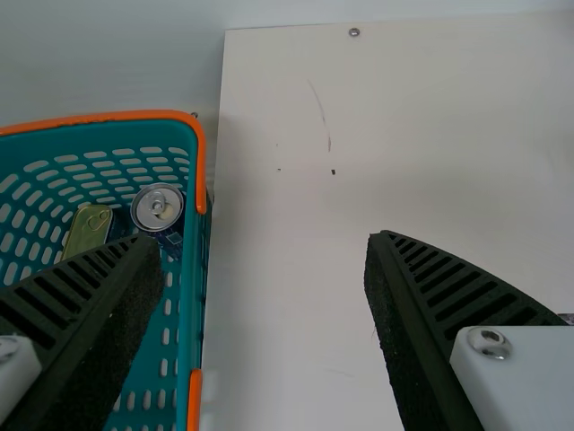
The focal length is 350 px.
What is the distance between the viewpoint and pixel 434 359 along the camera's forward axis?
0.233 ft

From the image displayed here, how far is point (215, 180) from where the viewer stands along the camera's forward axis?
0.38 meters

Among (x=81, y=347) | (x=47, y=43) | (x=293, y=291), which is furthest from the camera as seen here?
(x=47, y=43)

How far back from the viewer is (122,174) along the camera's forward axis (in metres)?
0.44

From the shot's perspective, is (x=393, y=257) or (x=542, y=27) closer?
(x=393, y=257)

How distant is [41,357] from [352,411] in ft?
0.91

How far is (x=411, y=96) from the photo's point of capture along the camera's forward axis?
1.332 feet

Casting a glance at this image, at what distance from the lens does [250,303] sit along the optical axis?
32.5 centimetres

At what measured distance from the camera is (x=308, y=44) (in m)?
0.45

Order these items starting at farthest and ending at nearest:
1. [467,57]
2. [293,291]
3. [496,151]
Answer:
[467,57] → [496,151] → [293,291]

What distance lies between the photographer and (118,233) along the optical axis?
477mm

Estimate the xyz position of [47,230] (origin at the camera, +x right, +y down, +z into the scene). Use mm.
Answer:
(-302, 26, 438)

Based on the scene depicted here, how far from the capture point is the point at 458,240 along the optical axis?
337 mm

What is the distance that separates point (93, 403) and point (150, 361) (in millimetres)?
412

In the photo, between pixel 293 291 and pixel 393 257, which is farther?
pixel 293 291

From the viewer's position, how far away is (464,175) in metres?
0.36

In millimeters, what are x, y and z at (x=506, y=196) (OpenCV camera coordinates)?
(223, -14, 352)

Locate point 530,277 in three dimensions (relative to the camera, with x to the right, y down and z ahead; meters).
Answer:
(0.225, 0.062, 0.320)

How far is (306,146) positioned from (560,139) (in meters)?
0.27

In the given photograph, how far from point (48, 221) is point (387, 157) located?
422mm

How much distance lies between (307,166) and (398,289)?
0.29m

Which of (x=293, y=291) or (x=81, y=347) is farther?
(x=293, y=291)

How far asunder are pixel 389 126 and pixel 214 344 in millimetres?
291
